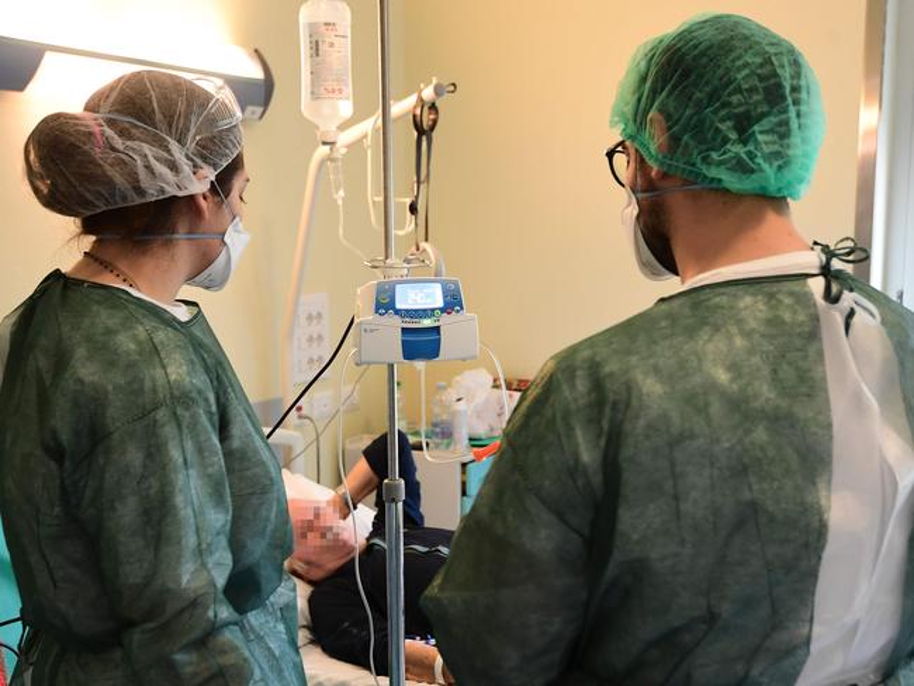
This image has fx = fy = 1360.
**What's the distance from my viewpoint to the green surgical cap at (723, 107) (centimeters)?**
about 169.2 cm

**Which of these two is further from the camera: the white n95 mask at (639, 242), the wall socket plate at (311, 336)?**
the wall socket plate

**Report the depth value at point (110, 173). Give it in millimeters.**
about 1832 mm

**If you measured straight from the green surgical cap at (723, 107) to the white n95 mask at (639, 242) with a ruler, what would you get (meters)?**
about 0.216 m

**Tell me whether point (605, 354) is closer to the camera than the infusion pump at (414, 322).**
yes

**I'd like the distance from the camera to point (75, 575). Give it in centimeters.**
about 177.4 cm

